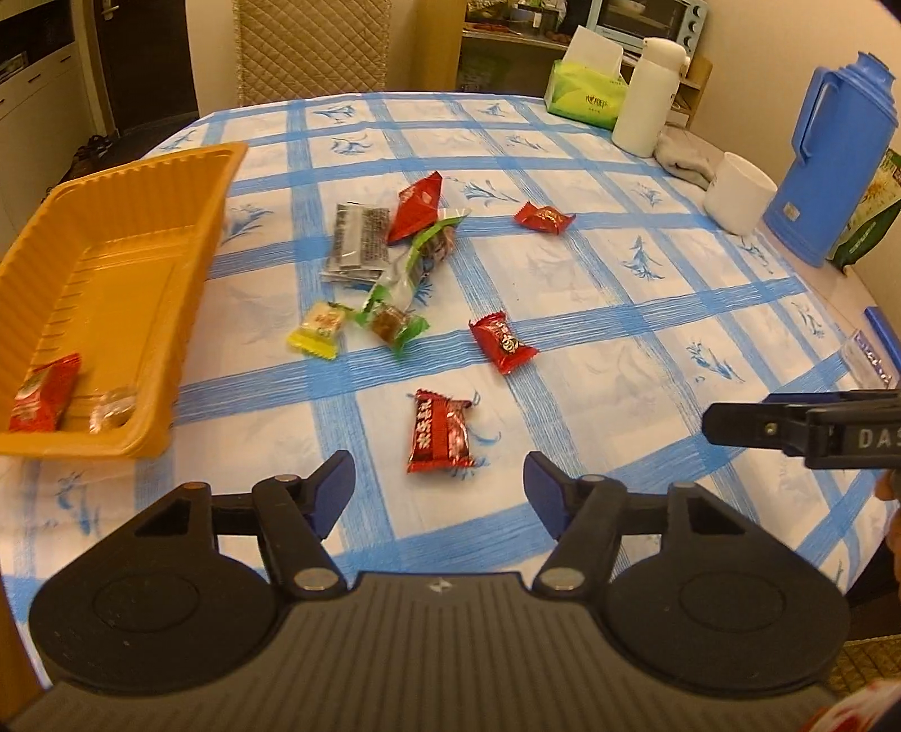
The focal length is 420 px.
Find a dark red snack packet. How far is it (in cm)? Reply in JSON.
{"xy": [493, 334], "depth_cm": 25.3}
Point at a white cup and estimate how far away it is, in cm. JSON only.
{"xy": [739, 194], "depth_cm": 38.3}
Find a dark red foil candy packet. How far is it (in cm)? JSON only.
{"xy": [439, 433], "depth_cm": 21.2}
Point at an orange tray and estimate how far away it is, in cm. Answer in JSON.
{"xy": [105, 273], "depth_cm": 27.4}
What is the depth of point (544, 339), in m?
0.278
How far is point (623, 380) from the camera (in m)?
0.264
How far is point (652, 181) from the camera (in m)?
0.470
